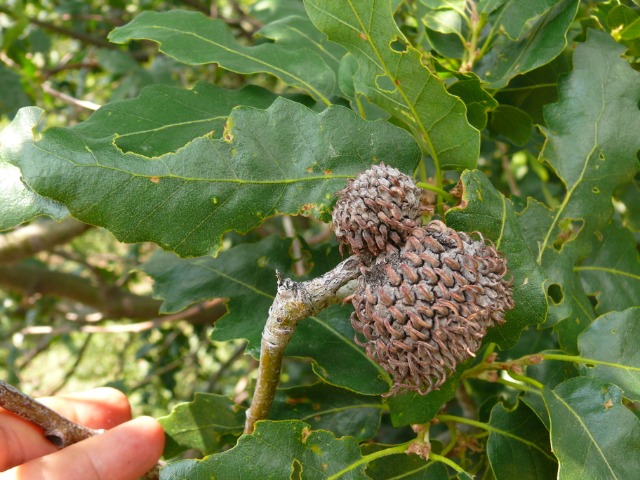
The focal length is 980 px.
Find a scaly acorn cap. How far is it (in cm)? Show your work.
Position in the image: (429, 304)
Edges: (381, 364), (481, 238)
Span in pixels = √((481 − 381)² + (364 − 238)²) = 161 px
Actual span ≈ 4.2 cm
Depth = focal length × actual span / span in pixels = 980 × 4.2 / 161 = 25.6 cm
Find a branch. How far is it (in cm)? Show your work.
Position in the image: (286, 324)
Edges: (244, 430), (352, 256)
Span in pixels = √((352 − 244)² + (430 − 256)²) = 205 px
Actual span ≈ 5.5 cm
Depth = focal length × actual span / span in pixels = 980 × 5.5 / 205 = 26.3 cm
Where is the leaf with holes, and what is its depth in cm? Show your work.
Position in the image: (212, 173)
Edges: (35, 191), (419, 152)
Span in pixels = √((419 − 35)² + (191 − 152)²) = 386 px
Actual span ≈ 11.0 cm
Depth = focal length × actual span / span in pixels = 980 × 11.0 / 386 = 27.9 cm
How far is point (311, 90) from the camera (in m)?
0.333
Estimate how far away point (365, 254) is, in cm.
26.7
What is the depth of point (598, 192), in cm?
32.7
